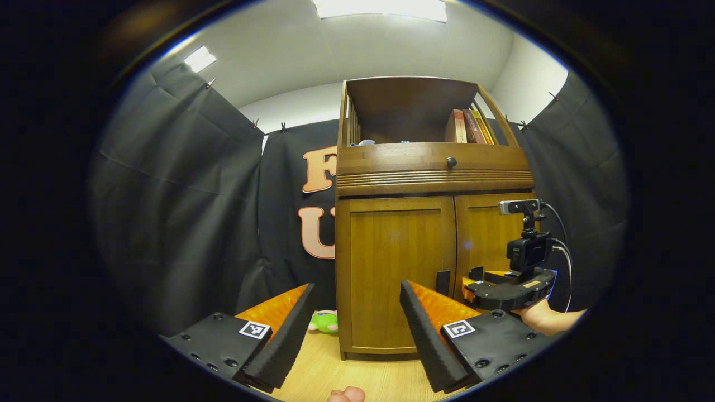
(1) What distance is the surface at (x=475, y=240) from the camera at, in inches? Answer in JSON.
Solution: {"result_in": 14.5}
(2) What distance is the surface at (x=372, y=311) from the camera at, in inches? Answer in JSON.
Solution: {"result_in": 14.4}
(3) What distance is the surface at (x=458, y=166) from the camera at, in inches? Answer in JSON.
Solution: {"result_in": 15.8}
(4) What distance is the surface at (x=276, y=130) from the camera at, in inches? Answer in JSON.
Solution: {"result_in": 49.4}
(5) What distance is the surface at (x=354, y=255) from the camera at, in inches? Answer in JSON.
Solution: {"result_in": 15.8}
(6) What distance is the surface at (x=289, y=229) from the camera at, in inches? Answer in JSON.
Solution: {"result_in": 40.5}
